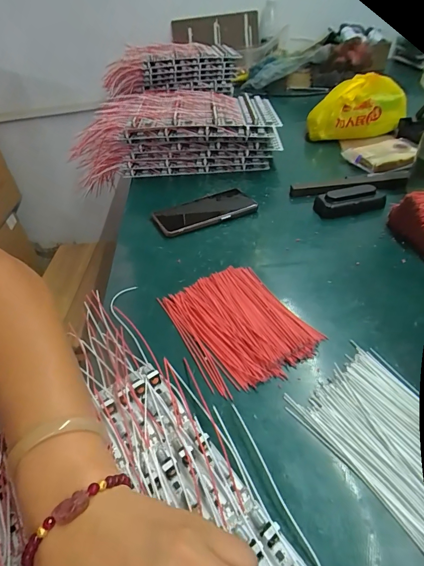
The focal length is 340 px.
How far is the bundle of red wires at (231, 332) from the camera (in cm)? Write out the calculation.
Opposite edges: (221, 270), (285, 377)
Real size ≈ 13.5 cm
Apparent size = √((285 − 221)² + (377 − 270)²) = 125 px
Depth = focal length × real size ÷ apparent size = 340 × 13.5 ÷ 125 = 36.7 cm
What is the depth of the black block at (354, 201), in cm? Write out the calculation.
Opposite edges: (313, 208), (385, 195)
Real size ≈ 11.8 cm
Apparent size = √((385 − 313)² + (208 − 195)²) = 73 px
Depth = focal length × real size ÷ apparent size = 340 × 11.8 ÷ 73 = 55.0 cm
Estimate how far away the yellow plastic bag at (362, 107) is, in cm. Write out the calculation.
Opposite edges: (307, 116), (406, 110)
Real size ≈ 21.2 cm
Apparent size = √((406 − 307)² + (116 − 110)²) = 99 px
Depth = focal length × real size ÷ apparent size = 340 × 21.2 ÷ 99 = 72.8 cm
